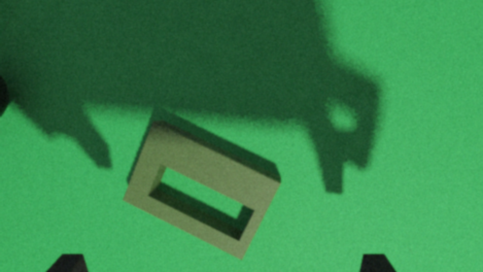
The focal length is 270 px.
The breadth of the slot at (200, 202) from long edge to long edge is 0.7 inches.
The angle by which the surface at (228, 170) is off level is 0°.
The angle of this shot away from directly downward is 10°.
